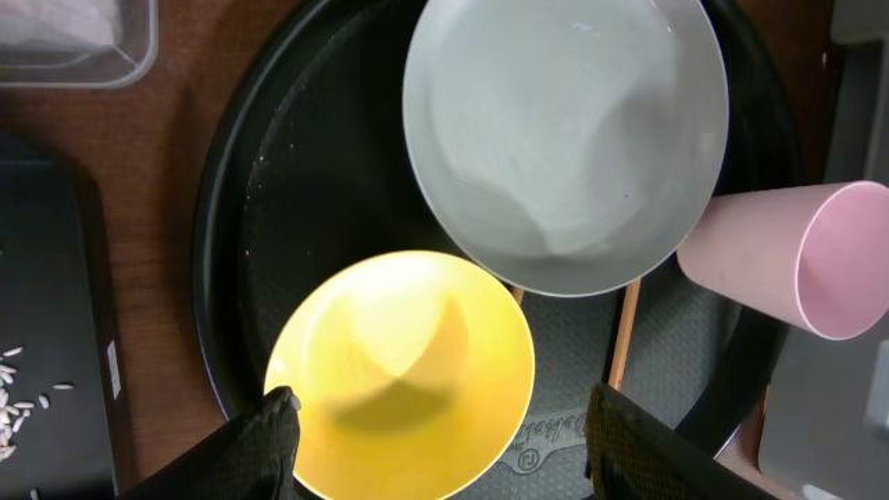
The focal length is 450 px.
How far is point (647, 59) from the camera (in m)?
0.257
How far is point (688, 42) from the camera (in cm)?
25.0
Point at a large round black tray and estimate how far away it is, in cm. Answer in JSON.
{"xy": [310, 202], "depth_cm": 21.9}
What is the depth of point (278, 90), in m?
0.200
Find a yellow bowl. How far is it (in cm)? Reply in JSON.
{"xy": [403, 354], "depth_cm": 23.9}
